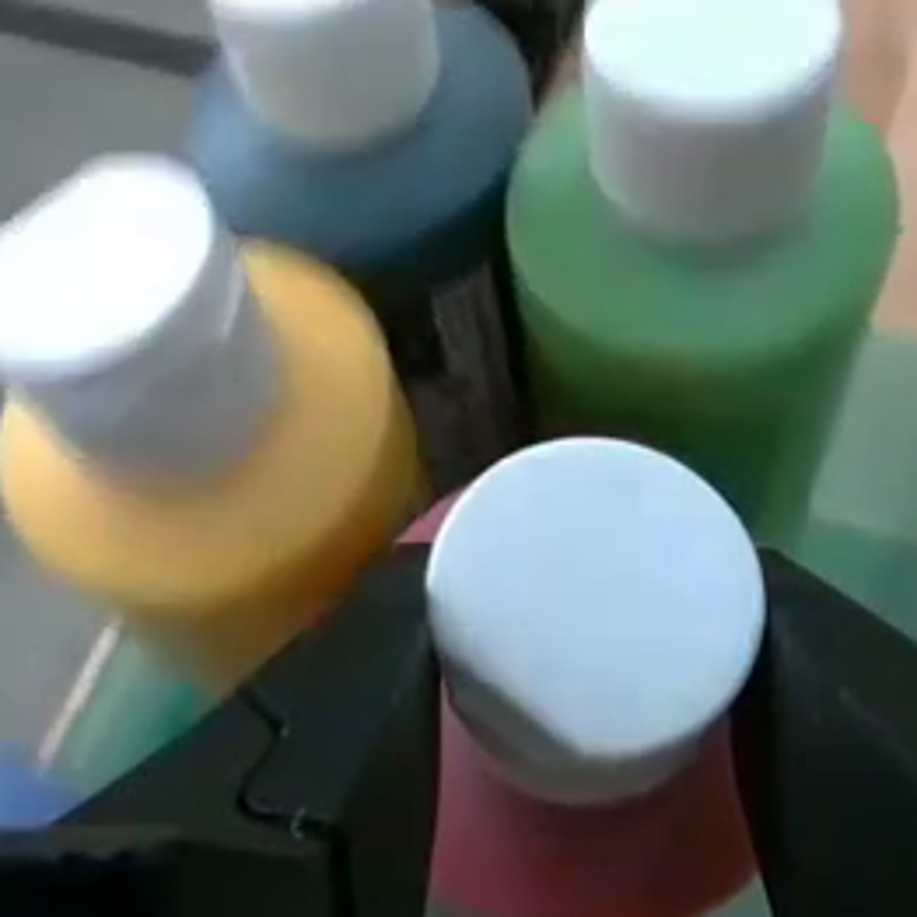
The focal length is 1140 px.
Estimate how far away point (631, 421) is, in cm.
15.0
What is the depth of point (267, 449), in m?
0.130
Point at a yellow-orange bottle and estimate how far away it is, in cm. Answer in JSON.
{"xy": [183, 442], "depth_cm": 12.0}
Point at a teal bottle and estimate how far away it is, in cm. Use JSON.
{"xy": [362, 96], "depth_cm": 13.9}
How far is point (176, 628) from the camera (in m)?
0.133
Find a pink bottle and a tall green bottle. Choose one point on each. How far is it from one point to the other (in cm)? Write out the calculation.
Pink bottle: at (586, 705), depth: about 9.3 cm
Tall green bottle: at (708, 218), depth: about 12.9 cm
Difference in the image plane: about 5.0 cm
Depth difference = 12.9 - 9.3 = 3.6 cm
Straight-line distance = sqrt(difference in the image plane^2 + depth difference^2) = sqrt(5.0^2 + 3.6^2) = 6.2 cm
